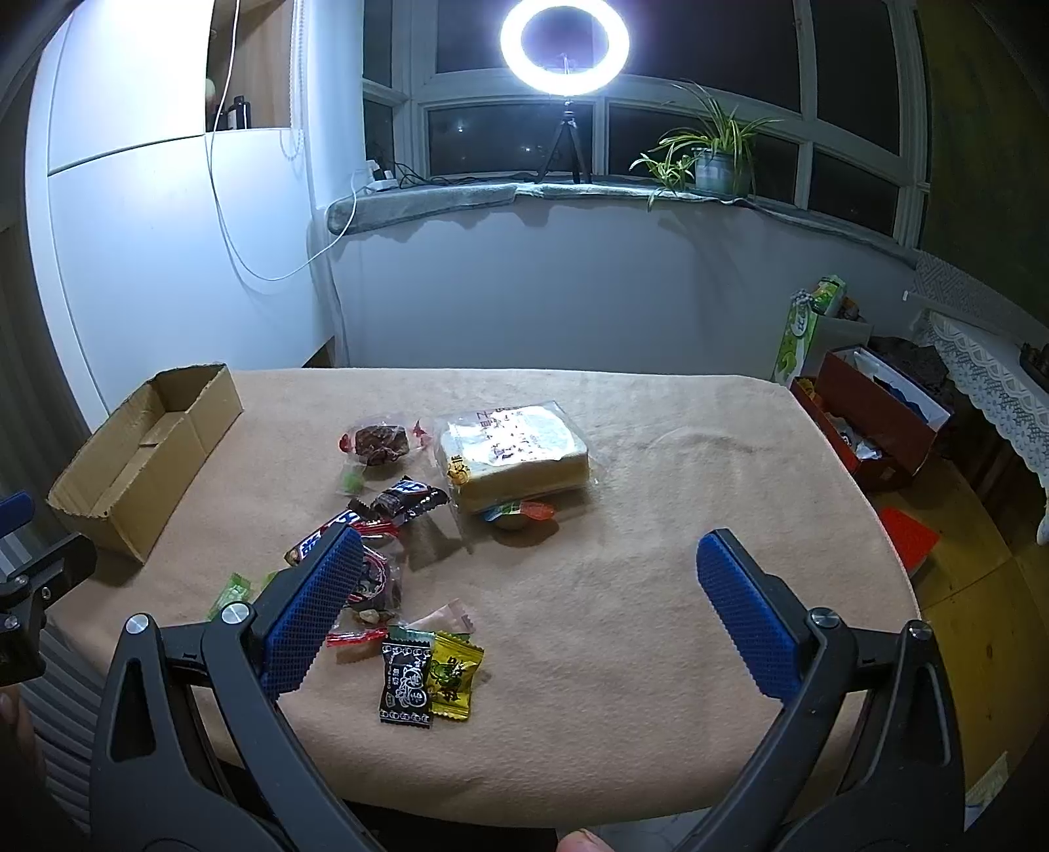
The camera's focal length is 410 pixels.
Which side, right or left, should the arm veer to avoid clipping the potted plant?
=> left
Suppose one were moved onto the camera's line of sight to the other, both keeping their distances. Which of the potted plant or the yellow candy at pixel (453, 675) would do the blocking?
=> the yellow candy
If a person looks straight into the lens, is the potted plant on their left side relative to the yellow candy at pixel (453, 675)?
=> yes
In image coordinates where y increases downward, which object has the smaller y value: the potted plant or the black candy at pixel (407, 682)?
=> the potted plant
